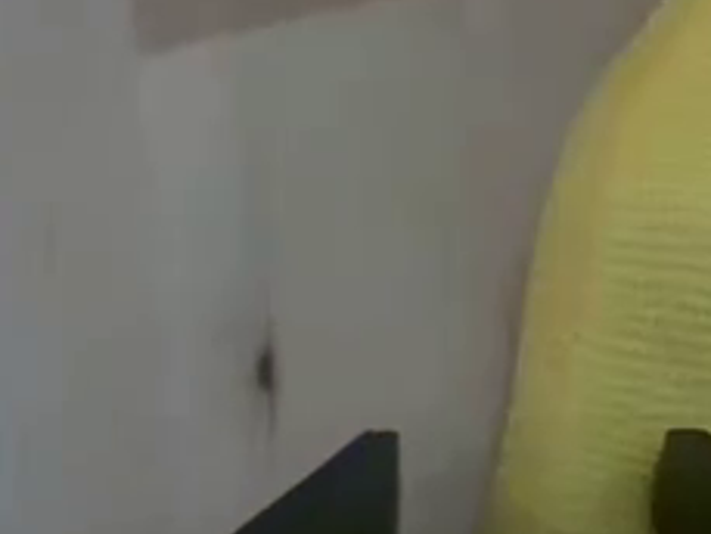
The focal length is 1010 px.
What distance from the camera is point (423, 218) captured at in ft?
0.38

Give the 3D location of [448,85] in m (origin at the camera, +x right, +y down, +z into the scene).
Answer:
(0.012, -0.022, 0.122)

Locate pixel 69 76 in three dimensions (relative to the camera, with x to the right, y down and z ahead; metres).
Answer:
(-0.036, -0.024, 0.133)

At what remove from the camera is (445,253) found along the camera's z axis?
0.11 metres

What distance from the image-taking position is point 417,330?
0.11m

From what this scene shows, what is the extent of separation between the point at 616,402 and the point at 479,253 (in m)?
0.02

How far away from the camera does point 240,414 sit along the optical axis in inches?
4.43

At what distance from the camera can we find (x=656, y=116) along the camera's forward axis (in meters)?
0.11

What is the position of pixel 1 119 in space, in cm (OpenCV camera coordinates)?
(-4.5, -1.9, 13.2)

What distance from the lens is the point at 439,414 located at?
4.19 inches

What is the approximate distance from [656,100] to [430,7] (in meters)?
0.03

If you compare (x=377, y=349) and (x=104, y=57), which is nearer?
(x=377, y=349)

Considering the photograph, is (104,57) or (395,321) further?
(104,57)

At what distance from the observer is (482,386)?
106 millimetres

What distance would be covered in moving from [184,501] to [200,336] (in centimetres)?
1.9

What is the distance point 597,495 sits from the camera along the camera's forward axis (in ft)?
0.32

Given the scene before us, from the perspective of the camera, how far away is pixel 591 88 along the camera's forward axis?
118 mm

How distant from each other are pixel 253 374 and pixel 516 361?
3.0 centimetres

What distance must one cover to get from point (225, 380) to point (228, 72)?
0.130ft

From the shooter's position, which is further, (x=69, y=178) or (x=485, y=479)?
(x=69, y=178)

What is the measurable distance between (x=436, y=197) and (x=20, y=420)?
54 mm
